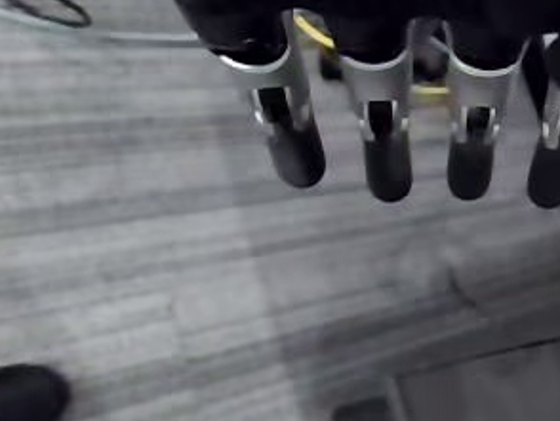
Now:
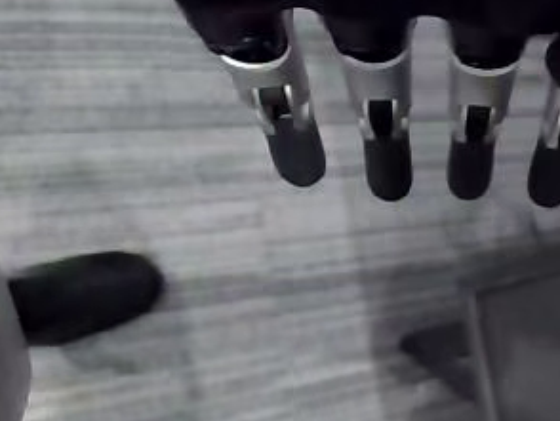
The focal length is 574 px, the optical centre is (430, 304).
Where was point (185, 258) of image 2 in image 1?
[93, 361]
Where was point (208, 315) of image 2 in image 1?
[122, 419]
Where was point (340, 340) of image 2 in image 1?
out of view
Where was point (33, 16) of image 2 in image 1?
out of view
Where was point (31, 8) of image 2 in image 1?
out of view
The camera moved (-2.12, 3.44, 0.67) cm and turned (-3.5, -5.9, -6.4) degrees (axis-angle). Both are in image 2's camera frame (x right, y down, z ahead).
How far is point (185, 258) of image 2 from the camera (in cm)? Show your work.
In image 1: (93, 361)
Lens distortion: small
With the camera's turn undone = (93, 361) rotated by (3.5, 5.9, 6.4) degrees = (167, 291)
Disparity in y = 291 - 258 = 33 px
Pixels from centre = 291 - 304 = -13 px
Depth = (focal length · move down - pixels from centre · move ahead) / disparity = (574 · 3.44 - (-13) · 0.67) / 33 = (1974.56 - (-8.71)) / 33 = 1983.27 / 33 = 60.1 cm
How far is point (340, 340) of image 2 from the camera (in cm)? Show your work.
In image 1: out of view, so can't triangulate
Estimated depth ≈ 64.2 cm
